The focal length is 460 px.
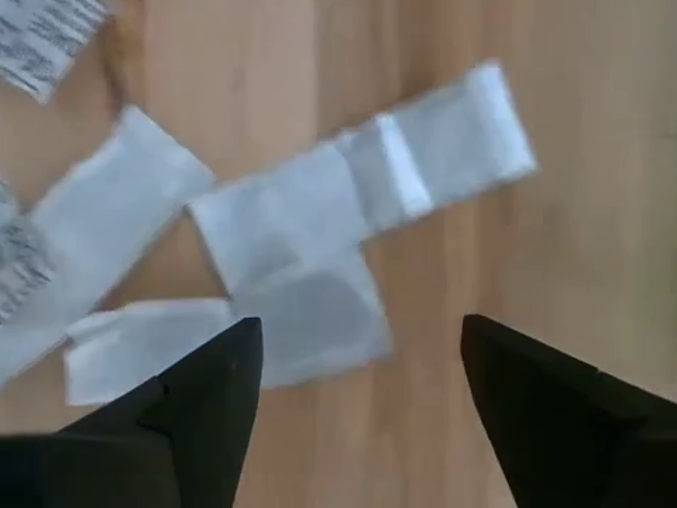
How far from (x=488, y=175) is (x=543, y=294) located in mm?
37

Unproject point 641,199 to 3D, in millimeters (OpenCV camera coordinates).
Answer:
(84, -15, 129)

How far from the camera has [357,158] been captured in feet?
0.391

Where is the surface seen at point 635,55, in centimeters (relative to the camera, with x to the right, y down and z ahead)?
(8.2, -5.5, 12.6)

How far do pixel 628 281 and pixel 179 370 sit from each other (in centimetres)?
12.2

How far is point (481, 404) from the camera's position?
9.6 centimetres

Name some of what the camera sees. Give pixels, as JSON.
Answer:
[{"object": "clear packet", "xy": [296, 268]}]

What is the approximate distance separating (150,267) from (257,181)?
3.6cm

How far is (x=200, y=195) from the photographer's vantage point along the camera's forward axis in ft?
0.386

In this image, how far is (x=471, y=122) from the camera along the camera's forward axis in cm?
11.8

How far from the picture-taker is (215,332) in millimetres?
120

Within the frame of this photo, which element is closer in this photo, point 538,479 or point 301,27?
point 538,479

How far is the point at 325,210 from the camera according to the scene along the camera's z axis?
12.0 cm

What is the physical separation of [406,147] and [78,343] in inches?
3.94

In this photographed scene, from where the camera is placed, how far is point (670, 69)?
5.02 inches

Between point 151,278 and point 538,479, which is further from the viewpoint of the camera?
point 151,278

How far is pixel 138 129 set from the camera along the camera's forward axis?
0.115 meters

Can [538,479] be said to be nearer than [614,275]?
Yes
